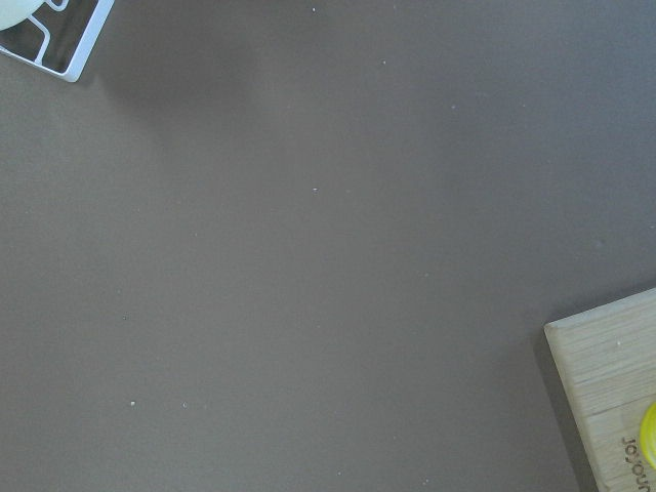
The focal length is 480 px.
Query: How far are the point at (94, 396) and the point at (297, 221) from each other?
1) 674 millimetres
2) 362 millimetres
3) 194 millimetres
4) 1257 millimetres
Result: 3
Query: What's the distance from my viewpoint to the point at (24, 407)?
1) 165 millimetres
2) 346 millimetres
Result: 2
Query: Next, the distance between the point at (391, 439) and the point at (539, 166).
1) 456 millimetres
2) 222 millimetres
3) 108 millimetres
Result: 2
